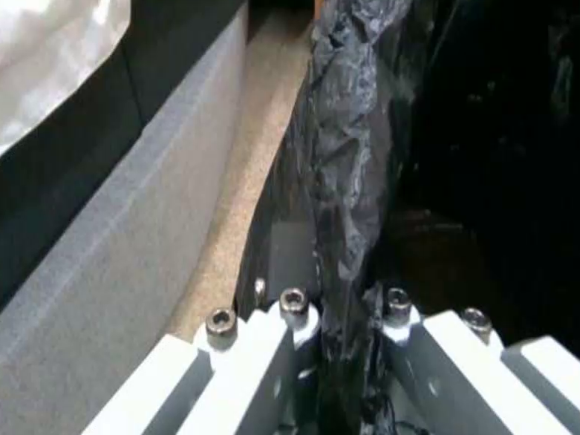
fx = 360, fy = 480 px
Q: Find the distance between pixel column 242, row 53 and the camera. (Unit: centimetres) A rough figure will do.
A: 82
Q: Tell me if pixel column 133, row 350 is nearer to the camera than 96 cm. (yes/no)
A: yes
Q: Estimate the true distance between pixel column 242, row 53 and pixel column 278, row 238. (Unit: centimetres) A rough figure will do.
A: 77
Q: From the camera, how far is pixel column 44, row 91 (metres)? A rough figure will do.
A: 0.26
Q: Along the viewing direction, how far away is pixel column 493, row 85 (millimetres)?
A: 194
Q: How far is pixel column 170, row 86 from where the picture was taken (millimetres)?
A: 510
